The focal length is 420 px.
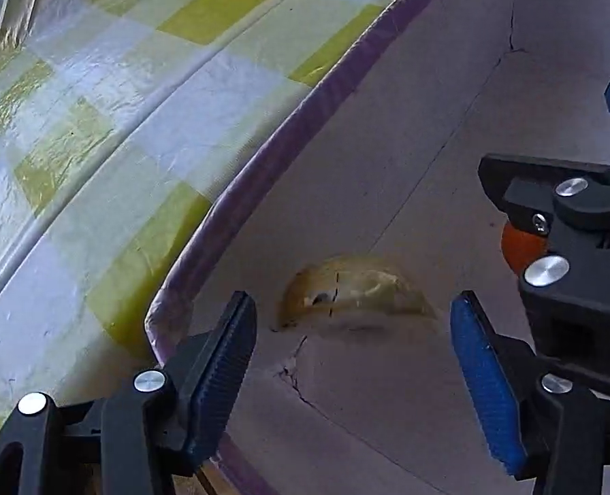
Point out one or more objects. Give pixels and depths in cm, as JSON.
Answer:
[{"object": "yellow checked plastic cloth", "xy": [79, 73], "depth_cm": 21.0}, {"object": "yellow-green fruit", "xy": [358, 298], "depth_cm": 10.8}]

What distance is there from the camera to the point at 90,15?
0.25 metres

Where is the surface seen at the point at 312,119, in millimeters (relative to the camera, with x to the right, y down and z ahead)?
(2, -45, 142)

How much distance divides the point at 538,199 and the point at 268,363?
14.7 cm

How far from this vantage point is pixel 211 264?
13.1 centimetres

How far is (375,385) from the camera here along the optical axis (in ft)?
0.65

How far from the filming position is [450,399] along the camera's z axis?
0.18 m

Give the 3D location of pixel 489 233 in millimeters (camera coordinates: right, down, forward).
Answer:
(101, -6, 217)

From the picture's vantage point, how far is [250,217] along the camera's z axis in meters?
0.14

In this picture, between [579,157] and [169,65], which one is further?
[579,157]

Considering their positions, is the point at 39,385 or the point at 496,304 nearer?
the point at 39,385

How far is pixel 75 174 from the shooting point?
166 mm

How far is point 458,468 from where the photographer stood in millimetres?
170

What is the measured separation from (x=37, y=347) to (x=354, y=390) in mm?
145

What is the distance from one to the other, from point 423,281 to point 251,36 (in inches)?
5.93

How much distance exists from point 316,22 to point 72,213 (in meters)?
0.13

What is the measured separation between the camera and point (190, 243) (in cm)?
12.3
